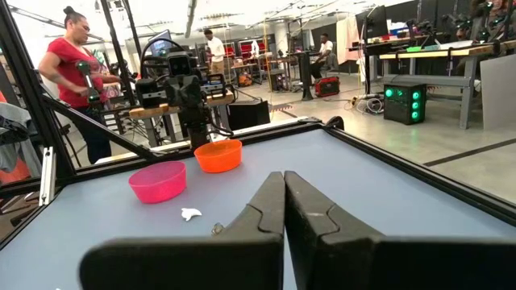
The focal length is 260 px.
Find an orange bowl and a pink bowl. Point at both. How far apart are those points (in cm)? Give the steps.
Orange bowl: at (218, 157), depth: about 58.6 cm
Pink bowl: at (160, 173), depth: about 59.1 cm
Offset across the image: about 13.7 cm
Depth offset = 59.1 - 58.6 = 0.5 cm
Total distance = sqrt(offset across the image^2 + depth offset^2) = sqrt(13.7^2 + 0.5^2) = 13.7 cm
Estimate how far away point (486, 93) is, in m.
2.685
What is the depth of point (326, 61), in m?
4.999
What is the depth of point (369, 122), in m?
3.479
